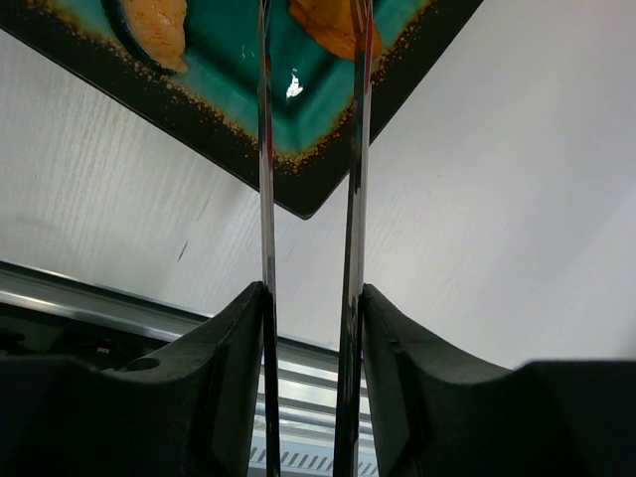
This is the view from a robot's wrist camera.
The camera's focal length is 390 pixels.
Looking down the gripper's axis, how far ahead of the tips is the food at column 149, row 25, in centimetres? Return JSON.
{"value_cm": 11.5}
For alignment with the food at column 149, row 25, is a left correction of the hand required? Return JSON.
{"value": true}
